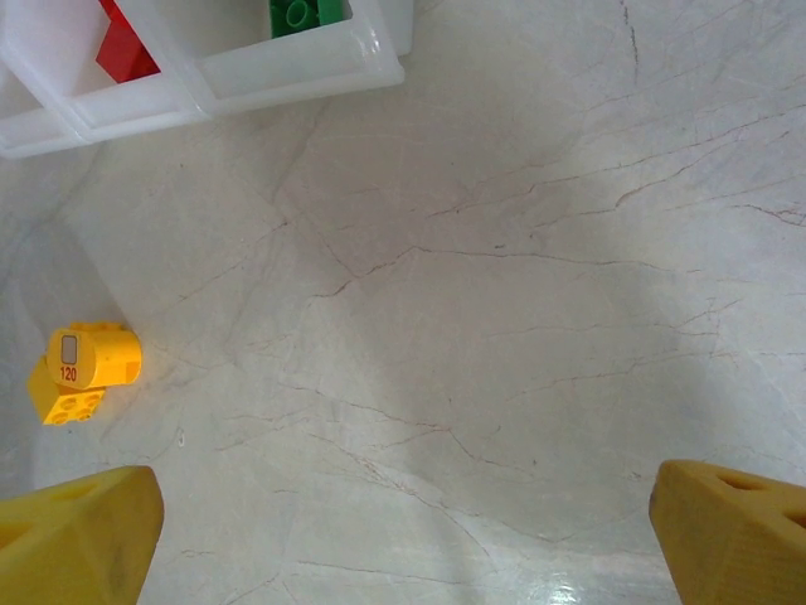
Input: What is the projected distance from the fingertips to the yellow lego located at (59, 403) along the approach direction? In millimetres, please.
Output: Roughly 207 millimetres ahead of the tips.
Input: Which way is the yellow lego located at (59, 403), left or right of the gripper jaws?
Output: left
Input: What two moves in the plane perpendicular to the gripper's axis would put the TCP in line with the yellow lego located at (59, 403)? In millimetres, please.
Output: You'd move 238 millimetres to the left and 141 millimetres down.
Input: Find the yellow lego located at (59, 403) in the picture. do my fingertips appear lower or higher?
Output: The fingertips are lower in the picture.
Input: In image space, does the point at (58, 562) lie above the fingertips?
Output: No.
